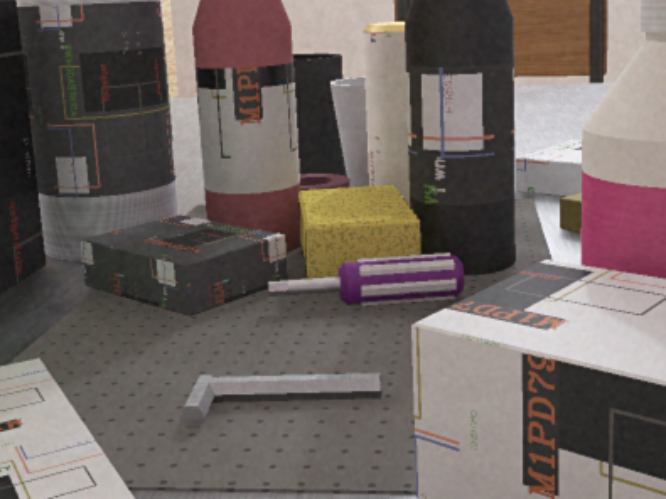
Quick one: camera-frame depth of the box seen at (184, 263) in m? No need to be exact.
About 0.49 m from the camera.
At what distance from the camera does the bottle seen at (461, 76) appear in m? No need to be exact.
0.51 m, roughly.
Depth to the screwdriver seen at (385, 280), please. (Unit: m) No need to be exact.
The depth is 0.48 m.
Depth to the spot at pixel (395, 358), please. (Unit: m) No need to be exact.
It's 0.42 m away.
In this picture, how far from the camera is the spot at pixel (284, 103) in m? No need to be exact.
Looks like 0.58 m.
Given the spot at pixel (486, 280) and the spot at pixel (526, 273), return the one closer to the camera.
Going with the spot at pixel (526, 273).
